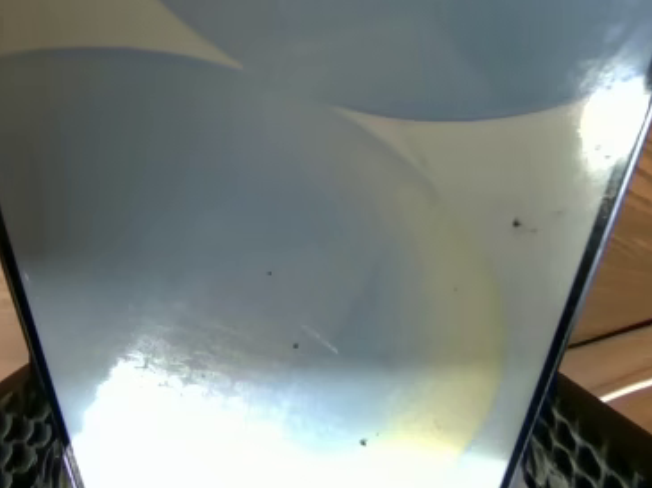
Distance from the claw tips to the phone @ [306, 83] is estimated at 5.6cm.
